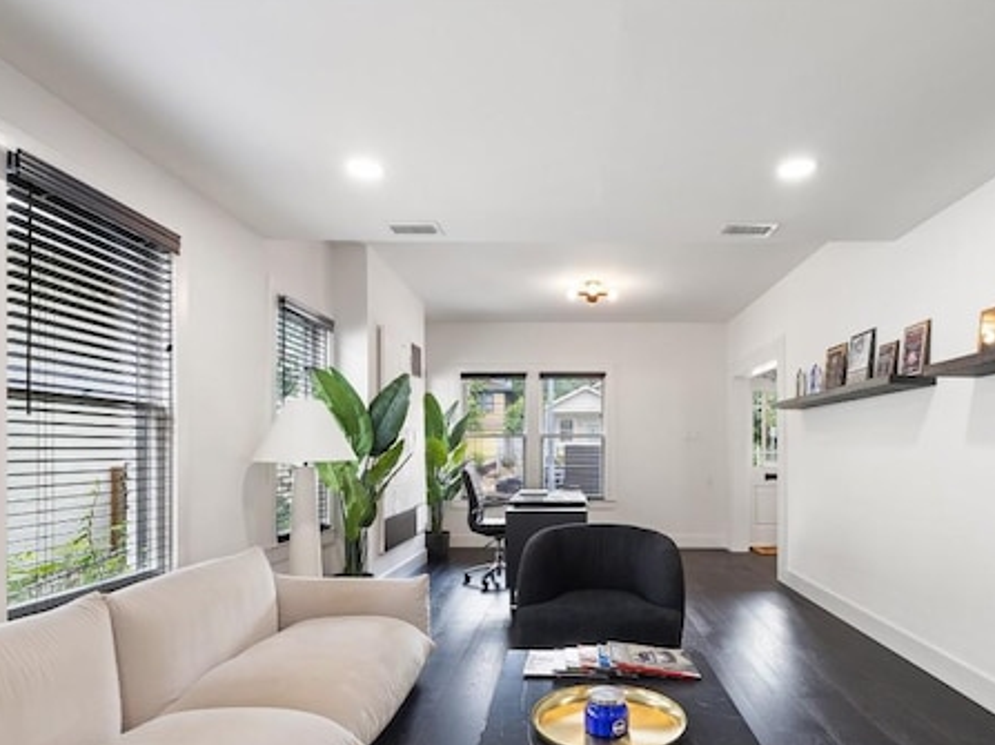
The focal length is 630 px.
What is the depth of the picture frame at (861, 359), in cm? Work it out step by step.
Edge pixels: (861, 331), (859, 382)
Real size: about 33.6 cm
Apparent size = sqrt((861 - 859)^2 + (382 - 331)^2) = 51 px
Depth = focal length * real size / apparent size = 630 * 33.6 / 51 = 415.1 cm
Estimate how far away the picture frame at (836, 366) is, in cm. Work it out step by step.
Edge pixels: (837, 343), (835, 388)
Real size: about 32.1 cm
Apparent size = sqrt((837 - 835)^2 + (388 - 343)^2) = 45 px
Depth = focal length * real size / apparent size = 630 * 32.1 / 45 = 449.4 cm
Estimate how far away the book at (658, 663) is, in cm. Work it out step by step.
Edge pixels: (608, 657), (695, 665)
Real size: about 31.2 cm
Apparent size = sqrt((695 - 608)^2 + (665 - 657)^2) = 87 px
Depth = focal length * real size / apparent size = 630 * 31.2 / 87 = 225.9 cm
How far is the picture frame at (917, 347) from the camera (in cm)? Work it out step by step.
Edge pixels: (917, 322), (914, 376)
Real size: about 30.6 cm
Apparent size = sqrt((917 - 914)^2 + (376 - 322)^2) = 54 px
Depth = focal length * real size / apparent size = 630 * 30.6 / 54 = 357.0 cm
